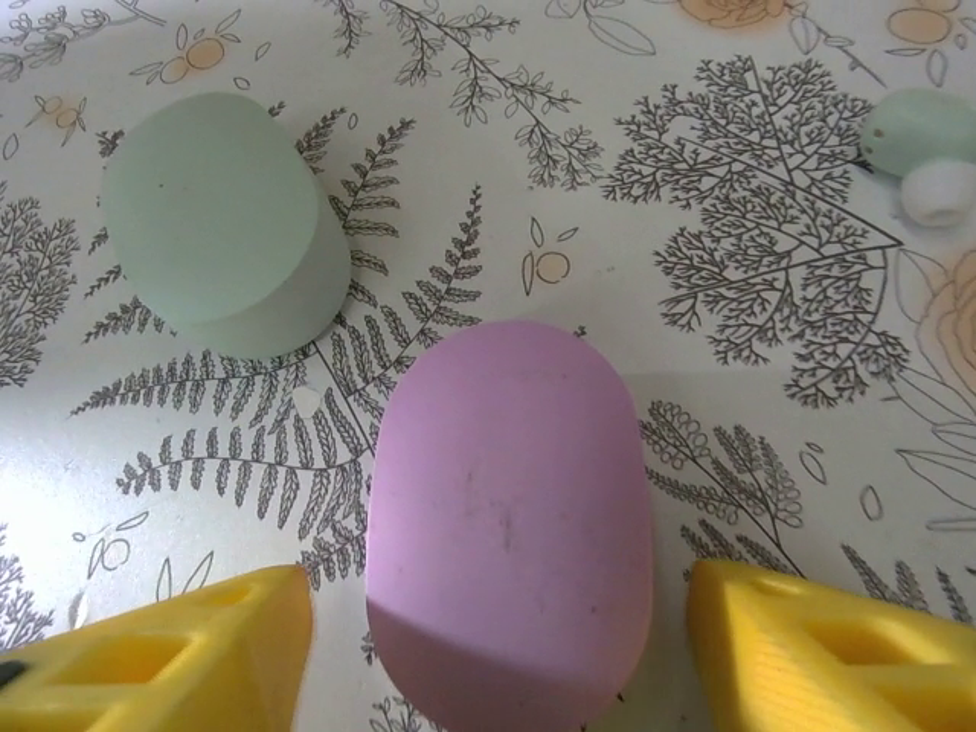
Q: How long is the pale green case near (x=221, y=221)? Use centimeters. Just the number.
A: 5.9
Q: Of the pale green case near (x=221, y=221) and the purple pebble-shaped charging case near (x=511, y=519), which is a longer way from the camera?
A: pale green case
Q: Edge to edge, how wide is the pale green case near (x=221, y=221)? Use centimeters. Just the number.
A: 3.9
